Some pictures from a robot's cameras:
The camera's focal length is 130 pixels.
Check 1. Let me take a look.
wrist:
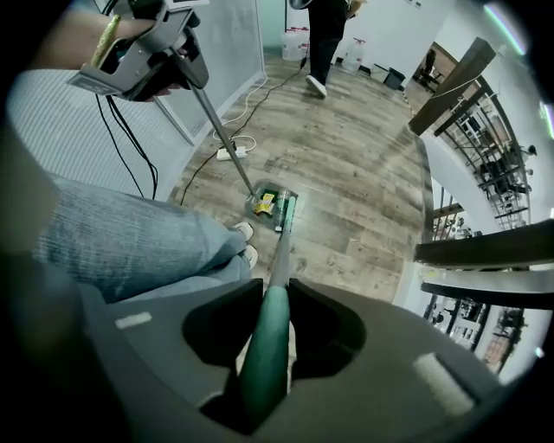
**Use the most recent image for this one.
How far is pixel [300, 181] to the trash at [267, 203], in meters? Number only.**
0.272

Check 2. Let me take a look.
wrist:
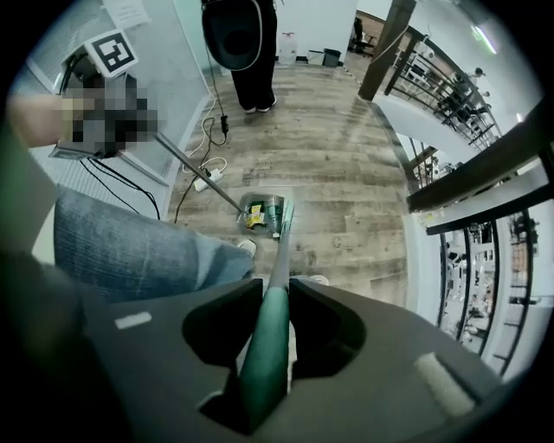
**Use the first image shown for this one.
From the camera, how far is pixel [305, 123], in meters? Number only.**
0.941

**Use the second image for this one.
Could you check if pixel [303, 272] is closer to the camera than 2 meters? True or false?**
true

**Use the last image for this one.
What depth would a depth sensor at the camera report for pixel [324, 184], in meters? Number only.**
0.852

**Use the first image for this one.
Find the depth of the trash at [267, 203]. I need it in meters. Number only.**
0.759

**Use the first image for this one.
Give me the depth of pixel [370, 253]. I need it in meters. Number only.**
0.721

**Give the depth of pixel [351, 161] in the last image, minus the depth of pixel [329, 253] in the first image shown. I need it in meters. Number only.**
0.162

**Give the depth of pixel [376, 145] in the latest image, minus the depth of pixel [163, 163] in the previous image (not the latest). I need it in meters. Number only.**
0.219

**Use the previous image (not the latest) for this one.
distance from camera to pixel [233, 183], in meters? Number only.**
0.838

